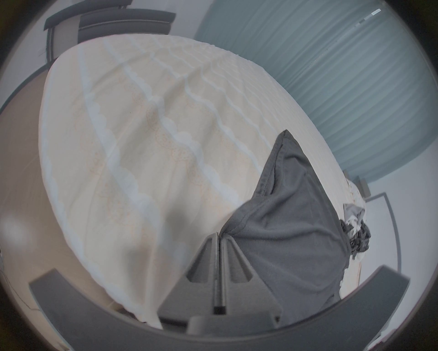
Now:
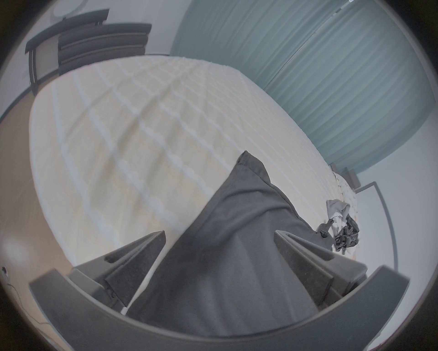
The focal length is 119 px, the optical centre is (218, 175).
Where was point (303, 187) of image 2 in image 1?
[327, 186]
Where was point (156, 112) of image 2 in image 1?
[200, 82]
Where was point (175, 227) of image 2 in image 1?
[235, 204]
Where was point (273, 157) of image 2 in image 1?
[304, 151]
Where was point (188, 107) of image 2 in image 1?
[230, 86]
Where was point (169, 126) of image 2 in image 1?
[216, 97]
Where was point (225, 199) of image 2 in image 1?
[276, 181]
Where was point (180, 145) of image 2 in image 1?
[230, 117]
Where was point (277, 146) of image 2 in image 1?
[306, 142]
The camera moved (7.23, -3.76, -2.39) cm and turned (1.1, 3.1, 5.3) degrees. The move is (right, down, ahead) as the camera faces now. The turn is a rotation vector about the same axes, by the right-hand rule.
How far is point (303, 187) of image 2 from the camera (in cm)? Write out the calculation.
Same point in image 1: (327, 186)
Lens distortion: too large to triangulate
Estimated depth ≈ 39.8 cm
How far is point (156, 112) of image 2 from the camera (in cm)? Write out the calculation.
Same point in image 1: (200, 82)
Lens distortion: too large to triangulate
Estimated depth ≈ 21.8 cm
